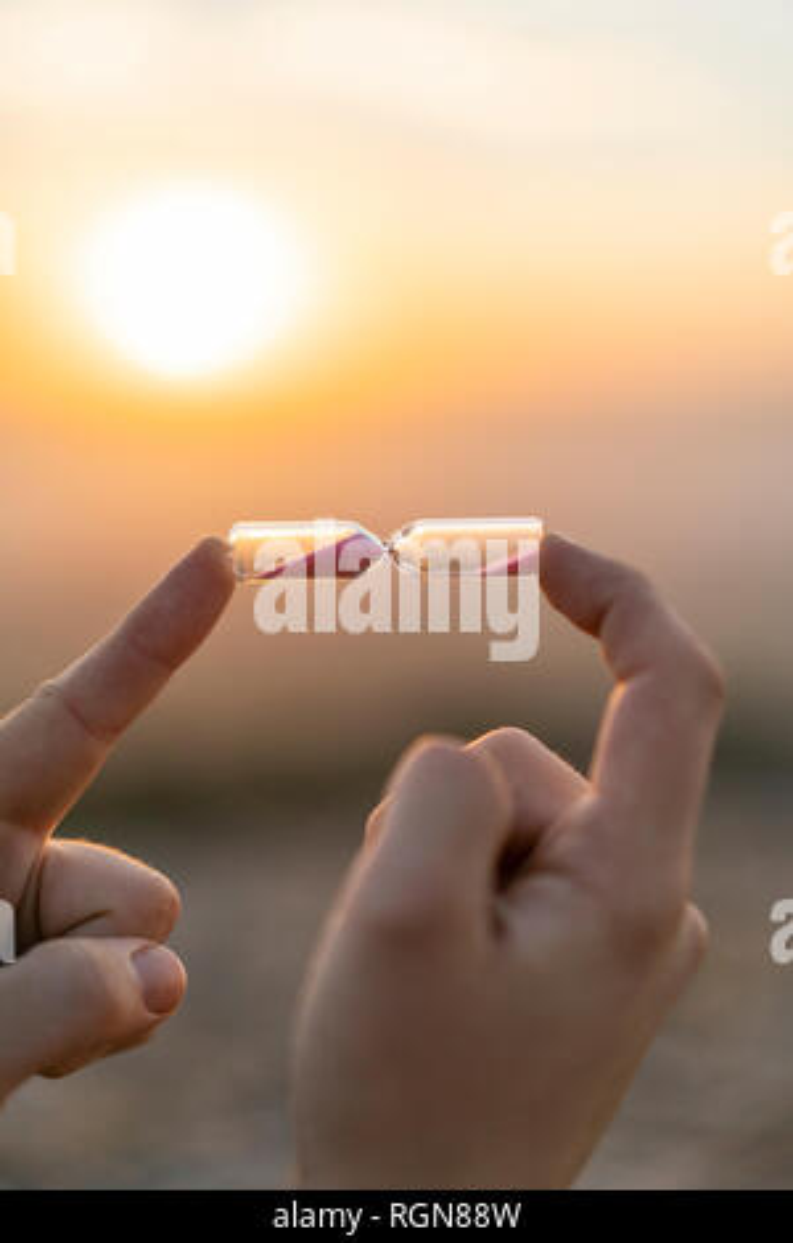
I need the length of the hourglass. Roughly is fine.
3 in.
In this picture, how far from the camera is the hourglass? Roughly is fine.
16 in.
